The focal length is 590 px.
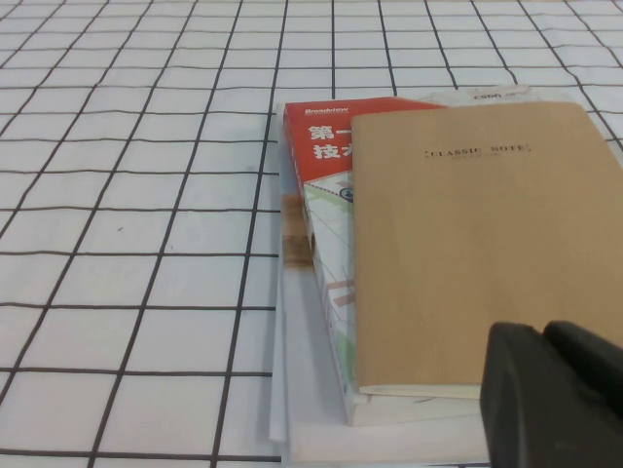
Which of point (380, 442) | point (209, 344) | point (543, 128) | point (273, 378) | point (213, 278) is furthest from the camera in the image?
point (543, 128)

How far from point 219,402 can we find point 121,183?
0.182m

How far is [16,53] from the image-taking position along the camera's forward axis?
0.534 meters

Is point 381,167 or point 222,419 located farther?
point 381,167

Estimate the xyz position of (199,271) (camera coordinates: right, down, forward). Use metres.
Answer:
(-0.057, 0.016, 0.316)

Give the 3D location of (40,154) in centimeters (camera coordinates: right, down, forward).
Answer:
(-18.2, -6.0, 40.8)

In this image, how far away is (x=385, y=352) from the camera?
0.234 meters

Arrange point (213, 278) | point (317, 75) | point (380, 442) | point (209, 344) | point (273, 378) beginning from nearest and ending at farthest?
point (380, 442), point (273, 378), point (209, 344), point (213, 278), point (317, 75)

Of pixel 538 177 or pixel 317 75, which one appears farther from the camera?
pixel 317 75

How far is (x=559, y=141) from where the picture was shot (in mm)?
337

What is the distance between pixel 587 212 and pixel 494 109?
10.5 centimetres

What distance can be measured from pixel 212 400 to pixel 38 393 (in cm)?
7.8

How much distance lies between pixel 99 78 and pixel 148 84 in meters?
0.044

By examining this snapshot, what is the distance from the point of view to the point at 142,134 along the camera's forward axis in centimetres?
42.5

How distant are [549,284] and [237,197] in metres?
0.189

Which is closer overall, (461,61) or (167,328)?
(167,328)

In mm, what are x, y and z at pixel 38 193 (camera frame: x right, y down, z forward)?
(-168, -31, 375)

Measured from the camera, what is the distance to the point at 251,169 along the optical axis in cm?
38.8

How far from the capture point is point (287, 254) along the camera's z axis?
311mm

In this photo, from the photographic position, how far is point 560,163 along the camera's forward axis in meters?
0.321

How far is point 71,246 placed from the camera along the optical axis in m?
0.335

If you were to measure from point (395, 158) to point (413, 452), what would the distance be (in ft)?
0.554

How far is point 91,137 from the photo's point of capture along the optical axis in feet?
1.387
